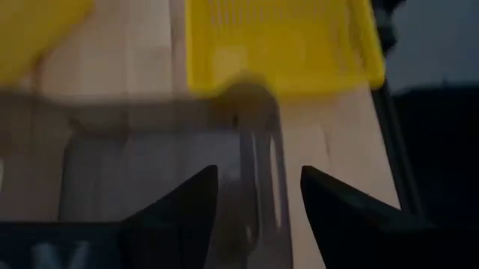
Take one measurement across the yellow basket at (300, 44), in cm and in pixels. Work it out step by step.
Actual size ≈ 14.6 cm
Edges: (187, 47), (379, 47)
Size in pixels = 379 - 187 = 192 px
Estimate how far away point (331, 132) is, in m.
0.229
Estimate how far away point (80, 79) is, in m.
0.230
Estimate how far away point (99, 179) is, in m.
0.210
